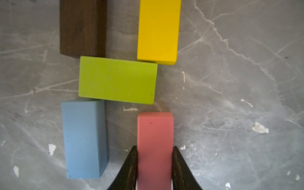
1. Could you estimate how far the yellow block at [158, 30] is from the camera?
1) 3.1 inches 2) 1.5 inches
1) 3.1 inches
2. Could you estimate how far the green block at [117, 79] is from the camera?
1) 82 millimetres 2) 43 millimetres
1) 82 millimetres
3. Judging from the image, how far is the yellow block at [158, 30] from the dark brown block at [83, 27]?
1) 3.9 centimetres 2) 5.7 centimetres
2) 5.7 centimetres
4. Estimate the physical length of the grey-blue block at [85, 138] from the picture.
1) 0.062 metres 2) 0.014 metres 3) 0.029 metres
1) 0.062 metres
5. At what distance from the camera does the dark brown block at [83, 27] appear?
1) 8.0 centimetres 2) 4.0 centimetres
1) 8.0 centimetres
